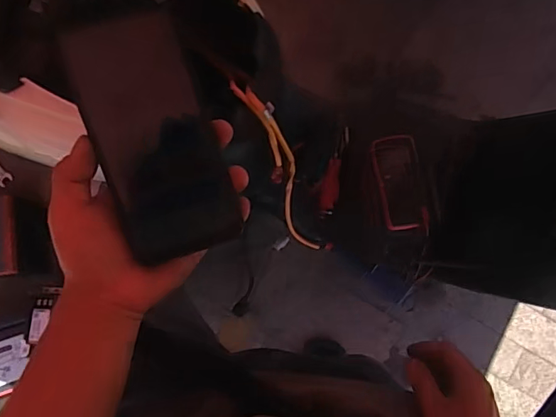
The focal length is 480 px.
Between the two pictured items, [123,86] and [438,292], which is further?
[438,292]

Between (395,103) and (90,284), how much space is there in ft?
3.669

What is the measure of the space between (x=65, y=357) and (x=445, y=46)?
1238mm

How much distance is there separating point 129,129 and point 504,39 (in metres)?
1.224

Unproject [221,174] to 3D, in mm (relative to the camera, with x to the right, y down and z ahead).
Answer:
(-39, -24, 338)

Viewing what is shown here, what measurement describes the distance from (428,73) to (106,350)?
3.877ft

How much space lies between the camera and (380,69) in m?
1.283

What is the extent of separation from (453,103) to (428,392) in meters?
0.998

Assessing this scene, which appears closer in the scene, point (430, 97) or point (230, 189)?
point (230, 189)

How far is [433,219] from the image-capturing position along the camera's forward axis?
37.44 inches

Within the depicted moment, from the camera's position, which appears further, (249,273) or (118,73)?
(249,273)

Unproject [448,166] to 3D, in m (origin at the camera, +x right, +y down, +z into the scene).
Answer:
(0.339, -0.083, 0.933)

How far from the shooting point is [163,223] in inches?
13.29

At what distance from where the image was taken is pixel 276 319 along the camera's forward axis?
1129 mm

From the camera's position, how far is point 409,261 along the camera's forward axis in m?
0.957

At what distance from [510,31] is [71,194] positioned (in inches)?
50.33

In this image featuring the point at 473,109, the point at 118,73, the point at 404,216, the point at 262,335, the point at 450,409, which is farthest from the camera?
the point at 473,109

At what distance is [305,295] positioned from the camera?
3.736 ft

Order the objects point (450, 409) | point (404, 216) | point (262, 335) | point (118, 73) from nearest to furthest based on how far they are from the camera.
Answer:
point (118, 73) → point (450, 409) → point (404, 216) → point (262, 335)

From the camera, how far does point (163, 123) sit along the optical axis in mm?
329

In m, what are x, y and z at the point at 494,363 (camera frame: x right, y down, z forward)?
(0.538, 0.386, 1.161)

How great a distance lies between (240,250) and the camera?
46.26 inches

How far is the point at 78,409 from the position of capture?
31.2cm
